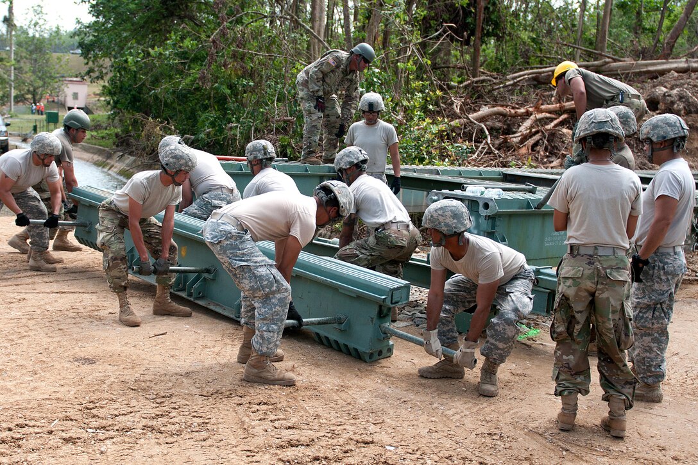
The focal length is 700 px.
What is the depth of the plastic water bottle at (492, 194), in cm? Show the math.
Edge pixels: (483, 193), (503, 193)
Actual size ≈ 18.0 cm
Apparent size = 503 - 483 = 20 px
Depth = focal length * actual size / apparent size = 700 * 18.0 / 20 = 630.0 cm
